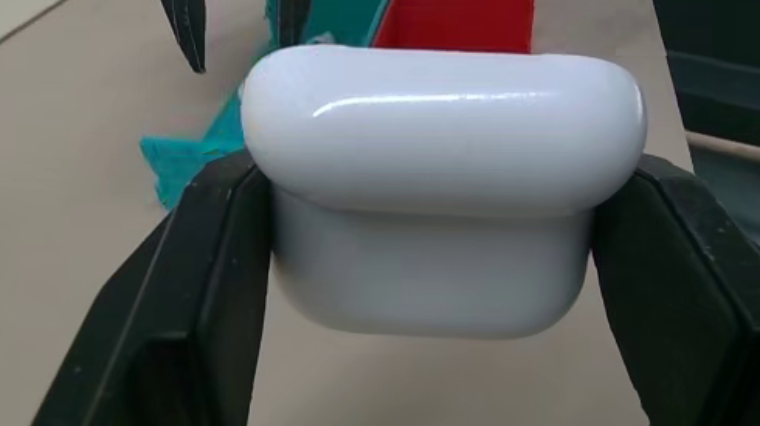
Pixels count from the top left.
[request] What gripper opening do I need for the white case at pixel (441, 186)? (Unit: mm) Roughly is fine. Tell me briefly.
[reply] Somewhere near 42 mm.
